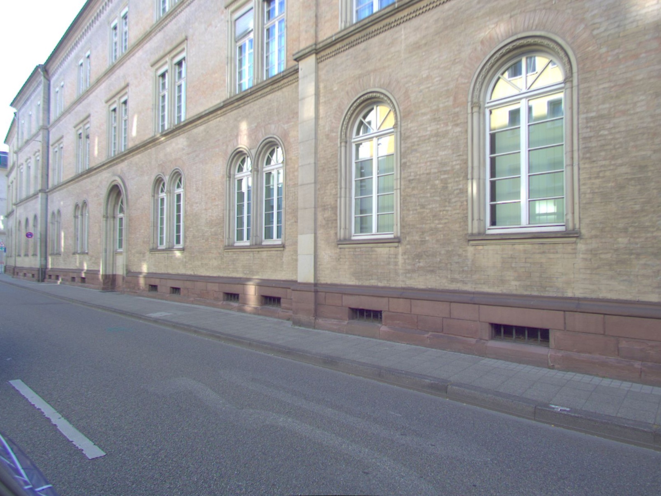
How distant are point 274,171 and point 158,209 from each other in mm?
7263

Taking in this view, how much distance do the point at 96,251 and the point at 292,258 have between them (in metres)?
15.0

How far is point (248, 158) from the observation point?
1201 cm

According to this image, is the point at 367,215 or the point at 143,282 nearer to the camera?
the point at 367,215

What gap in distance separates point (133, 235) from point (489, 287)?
15.2 m

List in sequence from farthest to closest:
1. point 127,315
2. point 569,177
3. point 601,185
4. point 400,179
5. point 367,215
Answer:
point 127,315, point 367,215, point 400,179, point 569,177, point 601,185

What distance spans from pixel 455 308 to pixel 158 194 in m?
13.1

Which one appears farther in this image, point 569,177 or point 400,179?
point 400,179

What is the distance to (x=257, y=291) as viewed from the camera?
1074 cm

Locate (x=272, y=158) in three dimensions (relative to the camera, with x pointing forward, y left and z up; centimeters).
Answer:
(1126, 157, 238)

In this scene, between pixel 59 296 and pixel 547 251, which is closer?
pixel 547 251

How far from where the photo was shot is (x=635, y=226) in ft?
16.3

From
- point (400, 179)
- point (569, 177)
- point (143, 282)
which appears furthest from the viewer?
point (143, 282)

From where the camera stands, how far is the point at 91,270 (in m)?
21.0

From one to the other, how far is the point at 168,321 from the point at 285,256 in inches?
133

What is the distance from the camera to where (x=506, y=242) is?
603 centimetres

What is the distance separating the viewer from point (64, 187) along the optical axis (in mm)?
24859

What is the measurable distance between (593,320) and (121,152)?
1941 centimetres

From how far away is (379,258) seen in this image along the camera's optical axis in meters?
7.67

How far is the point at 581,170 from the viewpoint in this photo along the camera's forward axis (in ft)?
17.6

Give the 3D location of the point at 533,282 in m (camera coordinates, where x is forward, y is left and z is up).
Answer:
(5.77, -2.86, -0.48)

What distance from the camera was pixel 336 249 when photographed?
334 inches

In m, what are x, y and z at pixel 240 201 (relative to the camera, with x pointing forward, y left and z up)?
(12.26, 2.68, 1.35)
